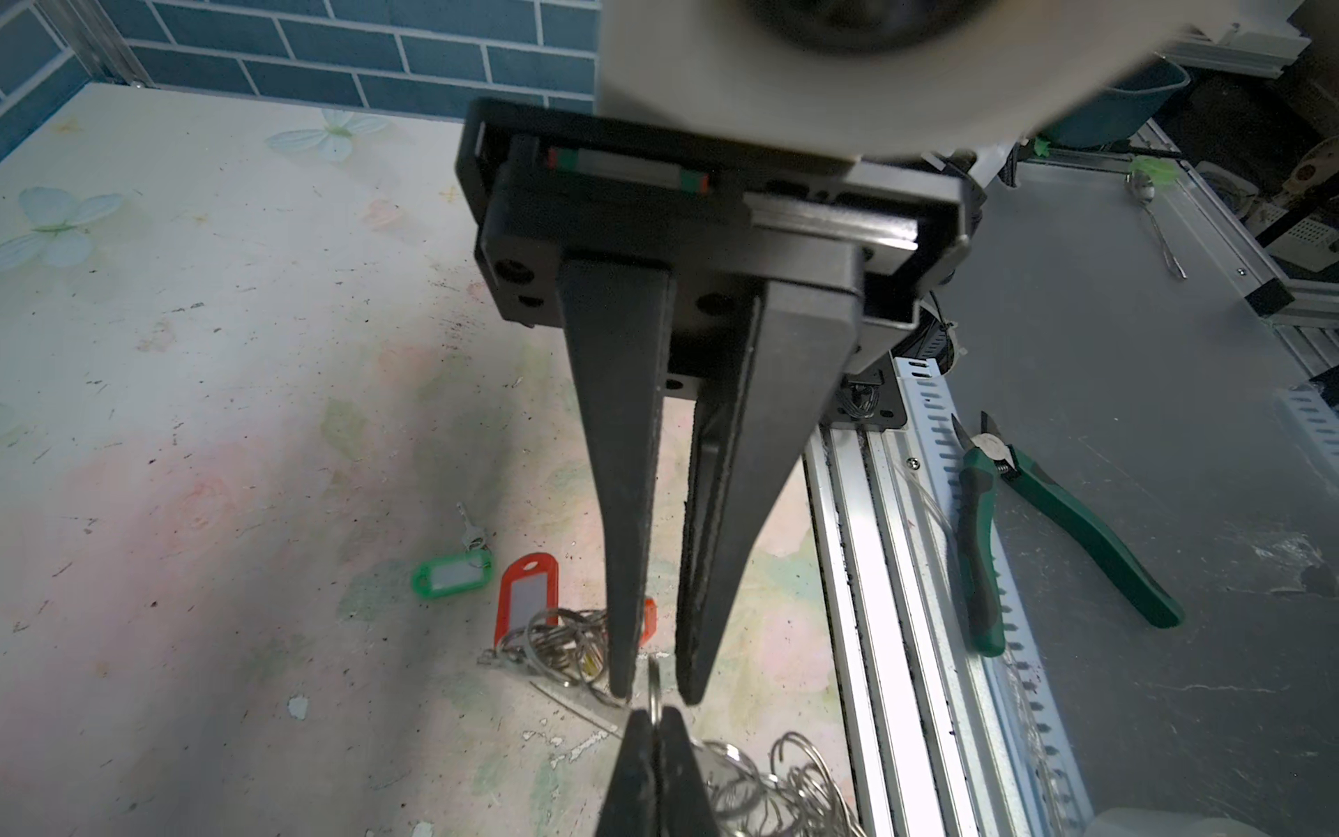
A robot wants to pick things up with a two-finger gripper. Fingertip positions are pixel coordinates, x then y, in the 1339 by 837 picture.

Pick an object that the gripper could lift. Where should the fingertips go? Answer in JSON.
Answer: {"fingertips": [[932, 522], [999, 524]]}

